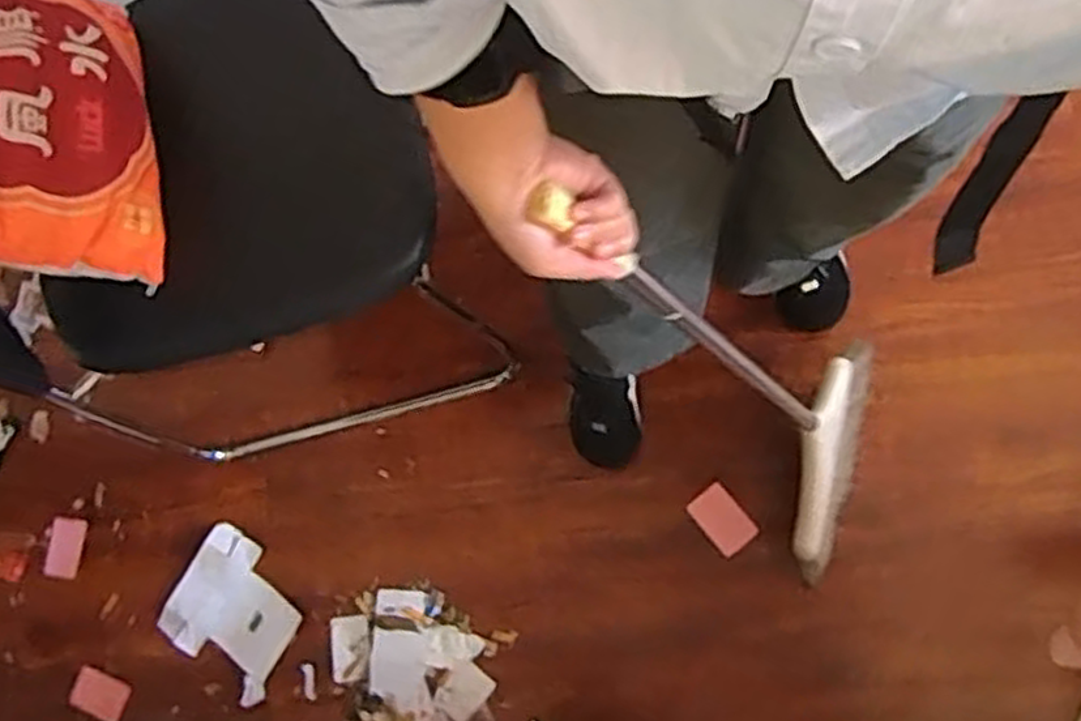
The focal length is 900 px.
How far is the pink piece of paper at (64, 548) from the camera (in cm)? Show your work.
Edge pixels: (68, 517), (58, 579)
Physical span ~ 9.4 cm
Apparent span = sqrt((68 - 58)**2 + (579 - 517)**2) = 63 px
Distance from the camera = focal length * physical span / apparent span = 900 * 9.4 / 63 = 134.3 cm
